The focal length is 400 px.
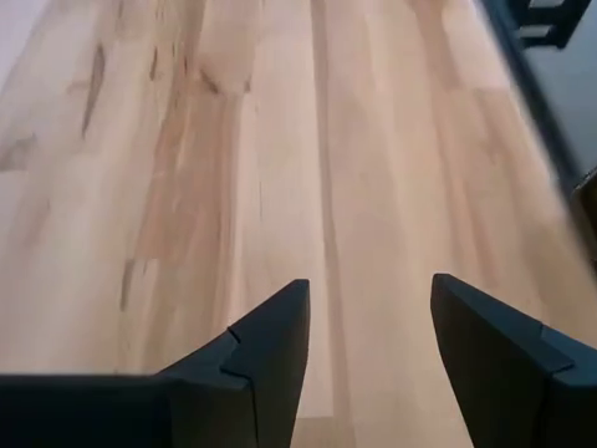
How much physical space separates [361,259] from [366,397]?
0.071 m

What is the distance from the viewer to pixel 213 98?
29.4 centimetres

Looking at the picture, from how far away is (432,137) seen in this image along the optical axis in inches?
10.29

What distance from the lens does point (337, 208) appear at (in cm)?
23.7

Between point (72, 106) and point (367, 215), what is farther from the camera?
point (72, 106)

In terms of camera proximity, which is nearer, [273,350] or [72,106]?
[273,350]

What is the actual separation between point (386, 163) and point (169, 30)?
0.723 feet

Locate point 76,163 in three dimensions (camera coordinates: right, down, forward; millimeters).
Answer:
(-140, -38, 268)

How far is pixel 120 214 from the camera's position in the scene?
0.245 meters

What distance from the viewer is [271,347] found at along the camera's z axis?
7.1cm

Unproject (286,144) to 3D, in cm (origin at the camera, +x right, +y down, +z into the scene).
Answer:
(-0.7, -5.2, 26.6)

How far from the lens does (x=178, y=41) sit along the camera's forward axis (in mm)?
332

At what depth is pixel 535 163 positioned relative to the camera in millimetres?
244

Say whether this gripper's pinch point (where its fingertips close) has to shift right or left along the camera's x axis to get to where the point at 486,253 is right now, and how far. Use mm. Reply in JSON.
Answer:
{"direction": "right", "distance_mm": 85}

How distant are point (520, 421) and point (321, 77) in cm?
27.6

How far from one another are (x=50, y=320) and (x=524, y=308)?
0.241 meters

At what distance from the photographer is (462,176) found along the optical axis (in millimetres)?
243

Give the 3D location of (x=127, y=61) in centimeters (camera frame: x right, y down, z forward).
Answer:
(-13.1, -12.5, 32.2)

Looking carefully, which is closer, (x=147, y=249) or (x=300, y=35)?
(x=147, y=249)

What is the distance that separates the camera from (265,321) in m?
0.079

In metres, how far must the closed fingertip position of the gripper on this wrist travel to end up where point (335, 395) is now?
0.095

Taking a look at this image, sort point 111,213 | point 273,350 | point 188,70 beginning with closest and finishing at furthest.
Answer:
1. point 273,350
2. point 111,213
3. point 188,70

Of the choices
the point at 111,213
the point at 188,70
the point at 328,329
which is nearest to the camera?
the point at 328,329

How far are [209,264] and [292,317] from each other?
146 millimetres

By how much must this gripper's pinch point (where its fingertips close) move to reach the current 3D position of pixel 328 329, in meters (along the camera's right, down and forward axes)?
(-0.005, 0.032, 0.091)

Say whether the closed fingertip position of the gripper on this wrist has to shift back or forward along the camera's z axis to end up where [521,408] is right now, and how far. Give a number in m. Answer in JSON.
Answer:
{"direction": "back", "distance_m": 0.047}
